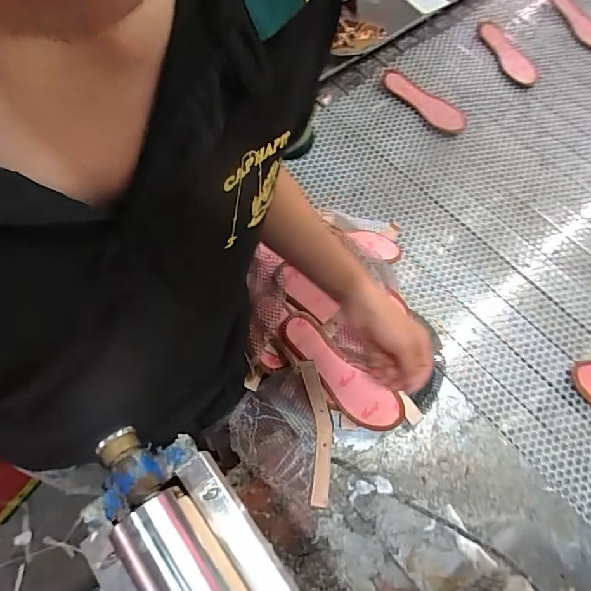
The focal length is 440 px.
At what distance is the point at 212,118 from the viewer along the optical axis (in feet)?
0.716

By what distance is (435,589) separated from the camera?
61.4cm

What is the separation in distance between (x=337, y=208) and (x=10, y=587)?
4.626 feet

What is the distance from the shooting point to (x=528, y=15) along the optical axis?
1145 millimetres

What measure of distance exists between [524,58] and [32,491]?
1.841 meters

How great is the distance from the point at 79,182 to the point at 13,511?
1543mm

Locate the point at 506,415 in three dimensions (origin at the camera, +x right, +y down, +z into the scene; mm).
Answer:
(359, 204, 745)

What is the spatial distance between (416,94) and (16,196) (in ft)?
3.287

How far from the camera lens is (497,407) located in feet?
2.466

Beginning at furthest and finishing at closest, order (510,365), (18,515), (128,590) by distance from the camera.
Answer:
(18,515) → (510,365) → (128,590)

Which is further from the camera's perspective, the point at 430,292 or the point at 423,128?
the point at 423,128

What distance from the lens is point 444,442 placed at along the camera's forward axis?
694 mm

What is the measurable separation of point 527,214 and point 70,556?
4.986ft

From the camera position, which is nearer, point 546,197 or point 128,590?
point 128,590

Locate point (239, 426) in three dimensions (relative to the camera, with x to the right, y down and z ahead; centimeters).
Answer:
(-8.8, 20.5, 68.8)

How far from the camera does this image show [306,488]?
0.636 metres

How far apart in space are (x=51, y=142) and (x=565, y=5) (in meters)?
1.457

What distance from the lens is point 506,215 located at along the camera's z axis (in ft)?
2.967

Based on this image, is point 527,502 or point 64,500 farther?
point 64,500

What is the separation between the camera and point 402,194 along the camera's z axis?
3.039 ft

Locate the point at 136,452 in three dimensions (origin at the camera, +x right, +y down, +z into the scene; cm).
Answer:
(-15.1, 14.9, 41.7)

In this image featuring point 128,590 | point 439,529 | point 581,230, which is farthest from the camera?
point 581,230

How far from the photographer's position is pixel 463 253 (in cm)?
87.4
